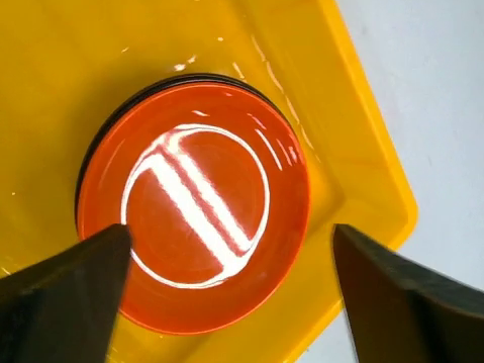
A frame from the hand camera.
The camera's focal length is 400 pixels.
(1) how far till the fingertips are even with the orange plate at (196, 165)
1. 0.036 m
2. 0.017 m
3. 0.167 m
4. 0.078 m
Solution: 4. 0.078 m
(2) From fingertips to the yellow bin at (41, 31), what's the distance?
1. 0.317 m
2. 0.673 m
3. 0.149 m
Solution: 3. 0.149 m
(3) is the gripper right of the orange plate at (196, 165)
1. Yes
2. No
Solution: 1. Yes
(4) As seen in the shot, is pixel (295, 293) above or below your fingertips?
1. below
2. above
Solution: 1. below
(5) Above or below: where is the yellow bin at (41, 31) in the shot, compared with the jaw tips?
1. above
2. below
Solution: 1. above
